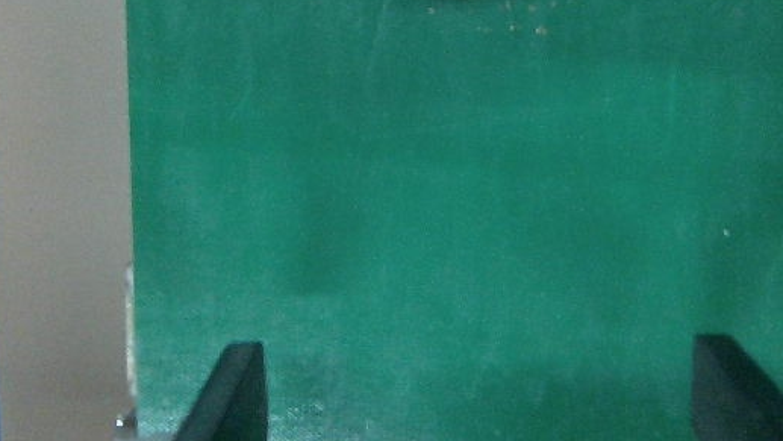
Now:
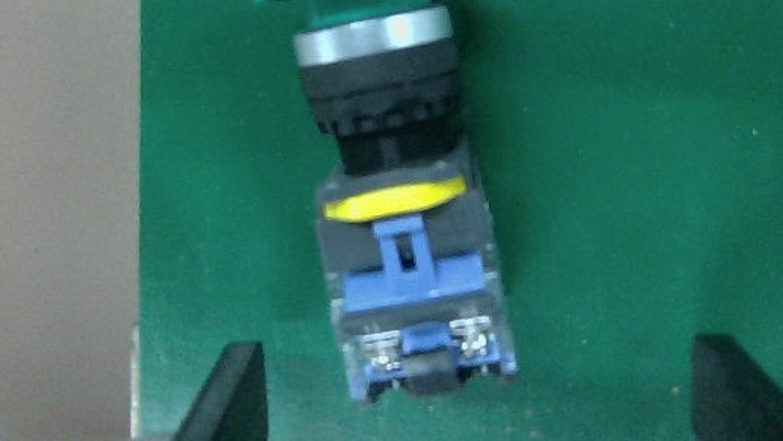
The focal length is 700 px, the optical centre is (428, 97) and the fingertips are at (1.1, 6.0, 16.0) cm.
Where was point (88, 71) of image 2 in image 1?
[78, 35]
